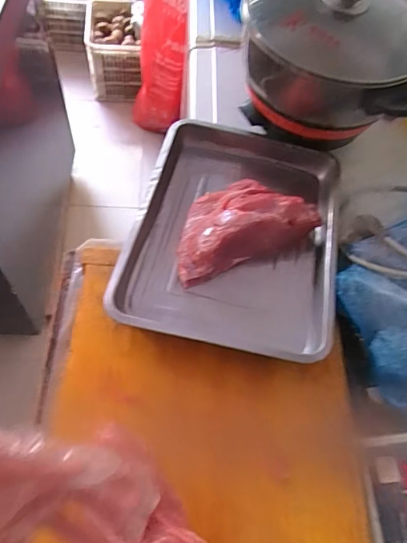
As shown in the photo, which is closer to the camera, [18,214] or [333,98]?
[333,98]

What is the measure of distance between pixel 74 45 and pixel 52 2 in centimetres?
20.4

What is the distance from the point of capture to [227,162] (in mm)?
779

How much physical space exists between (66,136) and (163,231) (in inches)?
53.06

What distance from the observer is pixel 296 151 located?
0.765 meters

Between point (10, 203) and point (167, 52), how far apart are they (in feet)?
2.836

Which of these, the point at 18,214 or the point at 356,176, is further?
the point at 18,214

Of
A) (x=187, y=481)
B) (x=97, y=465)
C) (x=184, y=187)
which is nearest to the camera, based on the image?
(x=97, y=465)

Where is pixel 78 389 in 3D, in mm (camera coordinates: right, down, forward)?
(-154, 145, 564)

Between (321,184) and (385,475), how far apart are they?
1.465 feet

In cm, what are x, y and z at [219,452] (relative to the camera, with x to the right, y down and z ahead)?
(1.9, 21.0, 53.4)

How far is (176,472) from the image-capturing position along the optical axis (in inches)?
20.61

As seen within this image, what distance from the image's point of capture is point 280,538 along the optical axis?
19.29 inches

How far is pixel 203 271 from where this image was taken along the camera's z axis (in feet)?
2.047

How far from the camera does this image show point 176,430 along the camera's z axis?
1.788ft

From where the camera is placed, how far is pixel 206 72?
0.995 metres

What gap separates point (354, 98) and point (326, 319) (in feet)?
1.100

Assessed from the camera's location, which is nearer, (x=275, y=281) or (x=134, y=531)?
(x=134, y=531)

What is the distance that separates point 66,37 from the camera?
2202mm

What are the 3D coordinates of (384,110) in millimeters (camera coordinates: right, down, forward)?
(269, -239, 654)

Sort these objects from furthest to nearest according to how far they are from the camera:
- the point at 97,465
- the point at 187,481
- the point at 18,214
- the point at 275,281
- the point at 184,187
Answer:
the point at 18,214 → the point at 184,187 → the point at 275,281 → the point at 187,481 → the point at 97,465

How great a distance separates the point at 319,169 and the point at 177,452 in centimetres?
50.0

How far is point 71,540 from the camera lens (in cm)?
37.9
